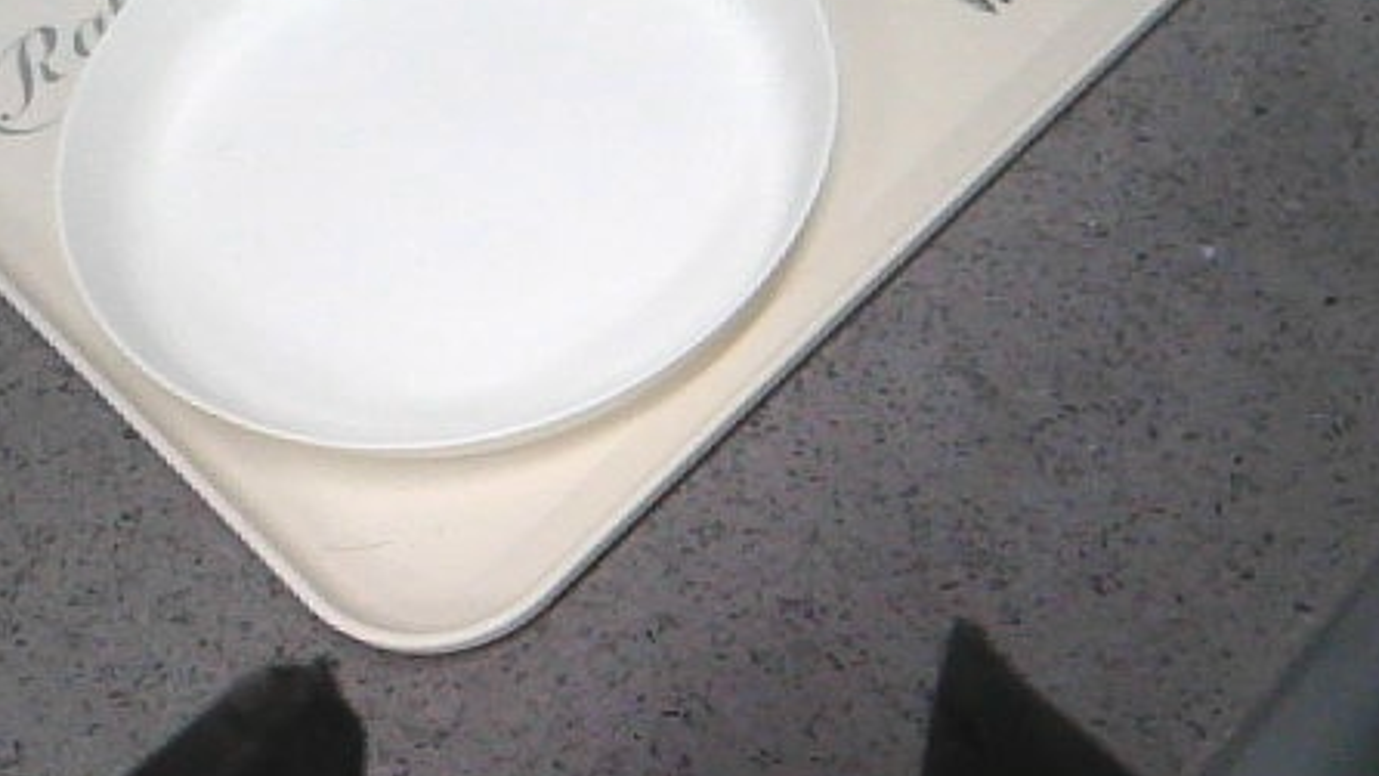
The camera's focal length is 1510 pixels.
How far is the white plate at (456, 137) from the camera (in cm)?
36.0
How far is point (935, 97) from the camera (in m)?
0.364
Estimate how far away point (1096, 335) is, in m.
0.328
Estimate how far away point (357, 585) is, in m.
0.317
